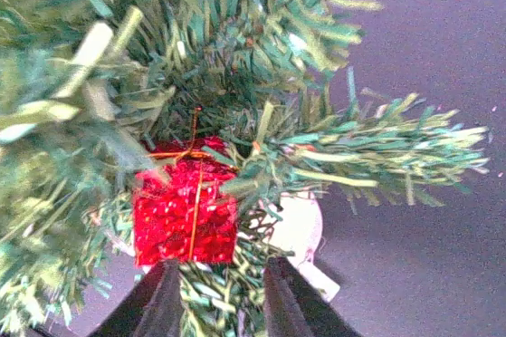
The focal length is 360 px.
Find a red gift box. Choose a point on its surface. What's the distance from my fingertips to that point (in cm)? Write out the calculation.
Where the fingertips would meet: at (223, 275), depth ≈ 9.6 cm
Red gift box: at (185, 224), depth ≈ 11.3 cm
Ahead = object depth − fingertip depth = 11.3 − 9.6 = 1.7 cm
Right of the fingertips ≈ -1.2 cm
Down from the fingertips ≈ -1.0 cm
Total distance = √(ahead² + right² + down²) = √(1.7² + (-1.2)² + (-1.0)²) = 2.3 cm
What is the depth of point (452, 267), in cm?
27.4
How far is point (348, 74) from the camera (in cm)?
37.2
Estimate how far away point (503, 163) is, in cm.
29.1
